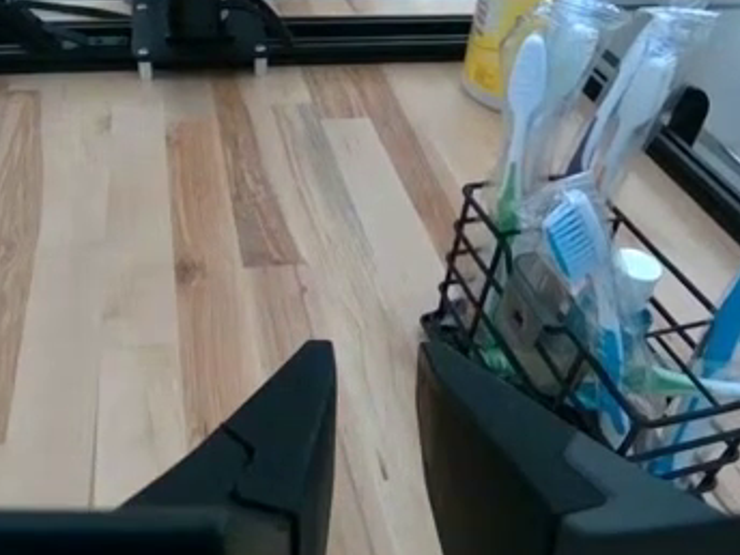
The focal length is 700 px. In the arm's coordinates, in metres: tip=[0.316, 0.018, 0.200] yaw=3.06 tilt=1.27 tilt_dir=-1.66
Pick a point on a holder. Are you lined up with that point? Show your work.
Holder: at (504, 325)
Going straight down, the gripper lands: below the image
Offset right in the image ≈ 0.088 m
Offset up in the image ≈ 0.165 m
Image right, in the arm's axes = (cos(yaw), sin(yaw)) = (cos(3.06), sin(3.06)) = (-0.997, 0.082)
Image up, in the arm's axes = (-sin(yaw), cos(yaw)) = (-0.082, -0.997)
Move = offset right · image right + offset up · image up = 0.088 · (-0.997, 0.082) + 0.165 · (-0.082, -0.997) = (-0.101, -0.157) m
Goal = tip + move = (0.316, 0.018) + (-0.101, -0.157) = (0.215, -0.139) m
Length of the move = √((-0.101)² + (-0.157)²) = 0.187 m
Lined up (within 0.02 m)? 0.187 ≥ 0.02, so no
